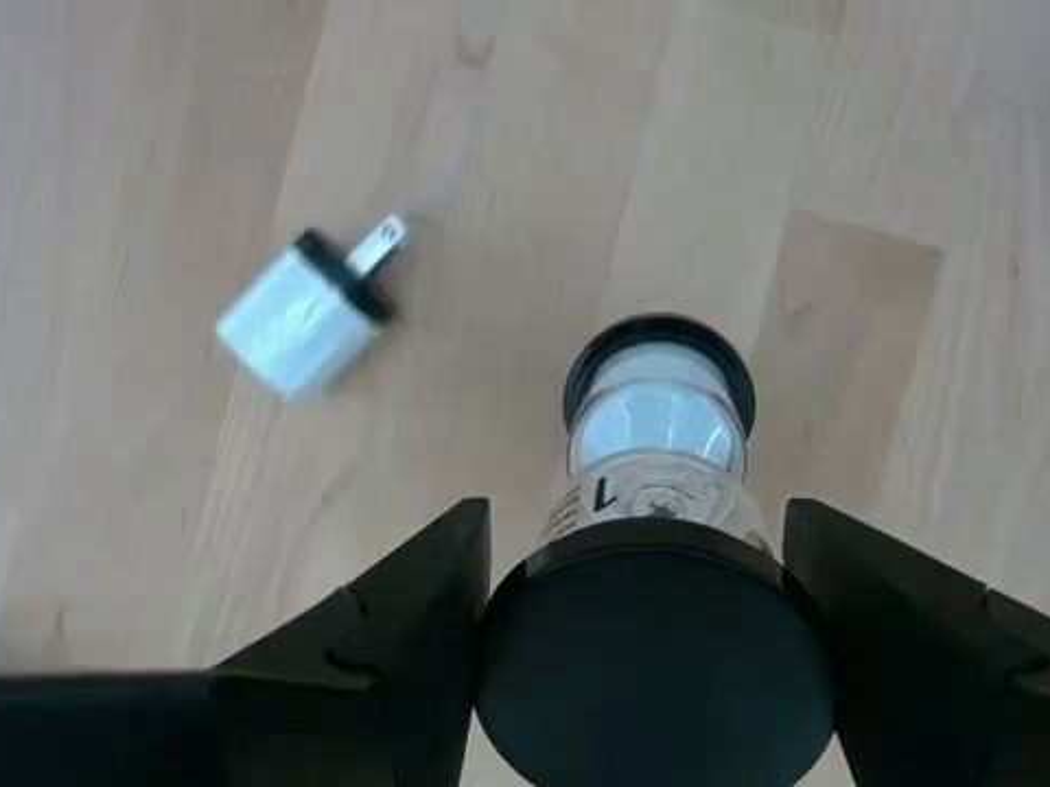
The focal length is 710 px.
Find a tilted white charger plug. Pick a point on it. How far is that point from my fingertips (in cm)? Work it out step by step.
Where the fingertips would meet: pixel (638, 525), depth ≈ 11.0 cm
Tilted white charger plug: pixel (305, 318), depth ≈ 16.4 cm
Ahead = object depth - fingertip depth = 16.4 - 11.0 = 5.4 cm
Right of the fingertips ≈ -7.2 cm
Down from the fingertips ≈ -3.8 cm
Distance = √(ahead² + right² + down²) = √(5.4² + (-7.2)² + (-3.8)²) = 9.8 cm
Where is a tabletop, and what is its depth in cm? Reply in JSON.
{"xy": [1005, 261], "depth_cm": 20.0}
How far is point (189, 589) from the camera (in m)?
0.19
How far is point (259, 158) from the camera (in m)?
0.19
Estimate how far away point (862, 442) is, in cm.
20.1
